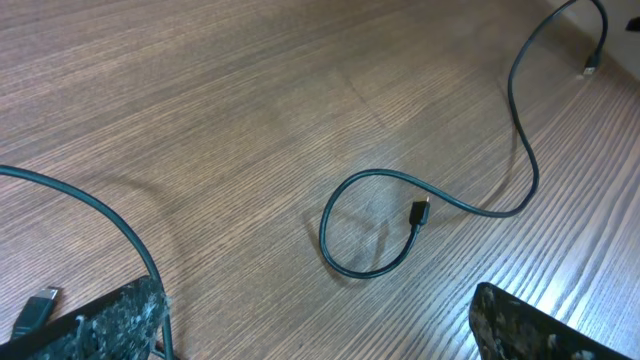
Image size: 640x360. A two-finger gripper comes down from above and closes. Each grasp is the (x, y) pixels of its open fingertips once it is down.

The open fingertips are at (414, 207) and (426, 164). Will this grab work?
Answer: No

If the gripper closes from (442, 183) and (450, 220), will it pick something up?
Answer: Yes

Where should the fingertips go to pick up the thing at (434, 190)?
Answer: [[441, 212], [446, 189]]

